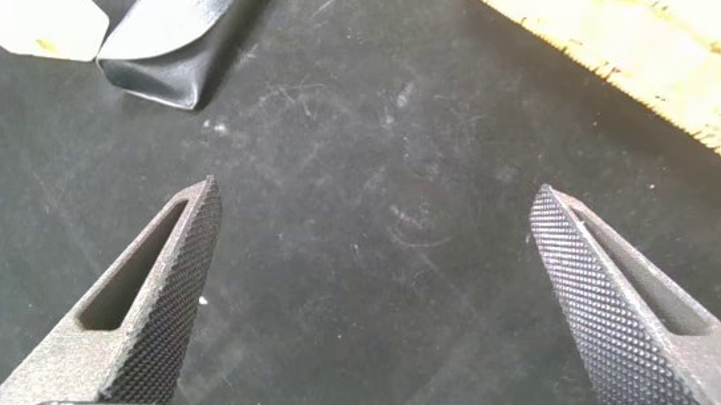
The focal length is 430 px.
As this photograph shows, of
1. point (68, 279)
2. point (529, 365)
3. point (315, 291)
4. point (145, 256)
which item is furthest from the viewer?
point (68, 279)

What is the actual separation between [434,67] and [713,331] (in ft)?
0.764

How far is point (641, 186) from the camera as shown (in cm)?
24.6

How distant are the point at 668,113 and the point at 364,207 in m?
0.179

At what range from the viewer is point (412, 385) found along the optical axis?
0.233 metres

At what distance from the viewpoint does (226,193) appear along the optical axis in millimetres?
283

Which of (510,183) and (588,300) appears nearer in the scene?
(588,300)

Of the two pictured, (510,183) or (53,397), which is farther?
(510,183)

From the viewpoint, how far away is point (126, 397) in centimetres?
7.7

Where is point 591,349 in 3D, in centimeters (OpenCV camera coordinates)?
(5.4, 3.4, 10.1)

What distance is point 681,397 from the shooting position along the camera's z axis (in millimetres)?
74

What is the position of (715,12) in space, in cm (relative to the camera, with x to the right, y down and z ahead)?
(15.4, -8.2, 19.5)

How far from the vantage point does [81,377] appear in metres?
0.072

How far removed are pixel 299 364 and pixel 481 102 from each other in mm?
193

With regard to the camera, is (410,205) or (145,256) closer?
(145,256)

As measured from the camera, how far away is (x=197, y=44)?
11.89 inches

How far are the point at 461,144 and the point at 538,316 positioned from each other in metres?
0.109

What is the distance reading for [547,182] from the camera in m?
0.255

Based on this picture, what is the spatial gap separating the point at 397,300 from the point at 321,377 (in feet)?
0.202

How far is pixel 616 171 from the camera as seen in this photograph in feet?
0.821

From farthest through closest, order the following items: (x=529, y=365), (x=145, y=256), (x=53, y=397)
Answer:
(x=529, y=365)
(x=145, y=256)
(x=53, y=397)

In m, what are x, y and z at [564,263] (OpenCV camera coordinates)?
(0.054, 0.016, 0.115)

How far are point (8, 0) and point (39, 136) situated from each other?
10.0 cm
